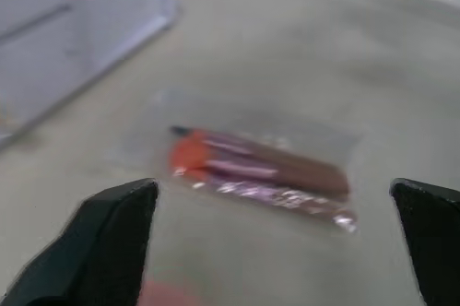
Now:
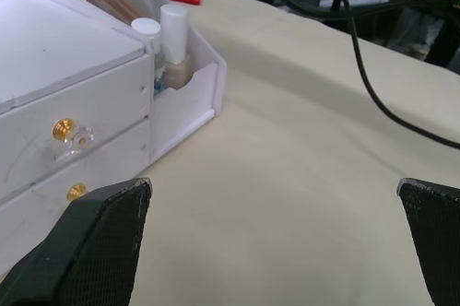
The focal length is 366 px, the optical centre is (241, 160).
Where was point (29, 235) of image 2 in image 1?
out of view
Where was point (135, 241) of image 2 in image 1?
on the gripper
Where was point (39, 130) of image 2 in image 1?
out of view
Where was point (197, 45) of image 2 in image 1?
out of view
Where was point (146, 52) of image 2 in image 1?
out of view
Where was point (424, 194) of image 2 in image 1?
on the gripper
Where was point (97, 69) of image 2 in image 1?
out of view
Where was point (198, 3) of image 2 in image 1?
out of view
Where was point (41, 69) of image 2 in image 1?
out of view
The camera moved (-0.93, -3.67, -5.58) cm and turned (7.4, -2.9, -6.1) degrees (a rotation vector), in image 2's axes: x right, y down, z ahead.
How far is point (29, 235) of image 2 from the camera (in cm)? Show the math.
In image 1: out of view, so can't triangulate
Depth ≈ 22.5 cm
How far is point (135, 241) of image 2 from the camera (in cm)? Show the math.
In image 1: it moves with the camera, so can't triangulate
Depth ≈ 8.7 cm
